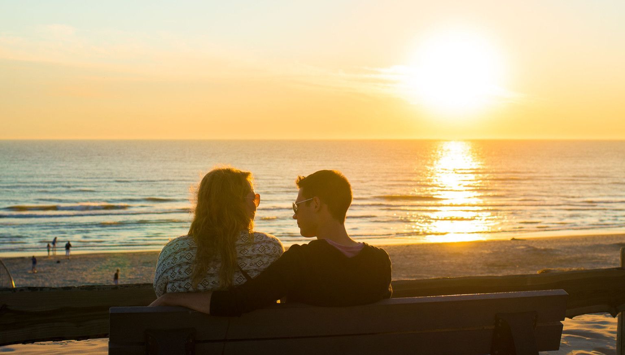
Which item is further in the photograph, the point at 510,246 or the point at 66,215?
the point at 66,215

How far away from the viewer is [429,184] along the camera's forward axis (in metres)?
59.9

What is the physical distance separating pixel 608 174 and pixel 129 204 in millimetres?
63031

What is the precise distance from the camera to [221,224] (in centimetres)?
260

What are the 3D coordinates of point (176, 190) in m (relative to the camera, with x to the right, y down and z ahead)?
(-13.05, 1.27, 51.25)

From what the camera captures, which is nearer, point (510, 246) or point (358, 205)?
point (510, 246)

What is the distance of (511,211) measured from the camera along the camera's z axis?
3528 cm

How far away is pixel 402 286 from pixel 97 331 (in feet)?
6.43

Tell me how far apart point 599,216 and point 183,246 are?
35115mm

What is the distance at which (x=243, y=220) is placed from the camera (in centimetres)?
268

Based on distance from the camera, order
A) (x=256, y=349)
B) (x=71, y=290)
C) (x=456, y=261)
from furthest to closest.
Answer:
1. (x=456, y=261)
2. (x=71, y=290)
3. (x=256, y=349)

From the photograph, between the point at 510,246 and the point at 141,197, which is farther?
the point at 141,197

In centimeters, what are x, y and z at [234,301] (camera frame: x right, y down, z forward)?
(-35, 56, 240)

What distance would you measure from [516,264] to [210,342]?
16.6 m

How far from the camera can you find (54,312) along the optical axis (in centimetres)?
321

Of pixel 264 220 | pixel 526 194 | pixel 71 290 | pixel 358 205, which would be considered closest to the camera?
pixel 71 290

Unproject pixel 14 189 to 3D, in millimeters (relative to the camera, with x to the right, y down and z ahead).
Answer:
(-29633, 1193, 53125)

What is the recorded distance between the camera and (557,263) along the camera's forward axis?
17.5 metres

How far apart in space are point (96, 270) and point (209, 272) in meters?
16.9

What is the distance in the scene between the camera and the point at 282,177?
68938 millimetres

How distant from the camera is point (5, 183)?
60.1m

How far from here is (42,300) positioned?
318 cm

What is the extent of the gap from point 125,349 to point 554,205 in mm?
40298
